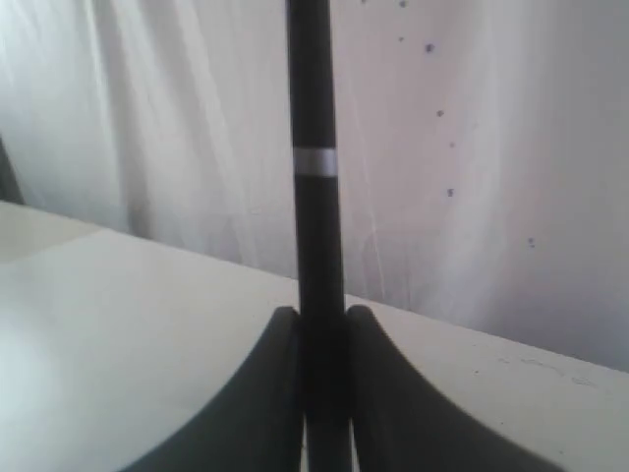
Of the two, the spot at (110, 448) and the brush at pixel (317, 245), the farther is the spot at (110, 448).
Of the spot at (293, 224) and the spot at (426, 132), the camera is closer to the spot at (426, 132).
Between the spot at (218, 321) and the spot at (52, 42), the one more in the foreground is the spot at (218, 321).
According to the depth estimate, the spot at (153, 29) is 97.2 cm from the camera.
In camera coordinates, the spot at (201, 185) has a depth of 103.6 cm.
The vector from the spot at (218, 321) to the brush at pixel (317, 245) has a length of 61.0 cm.
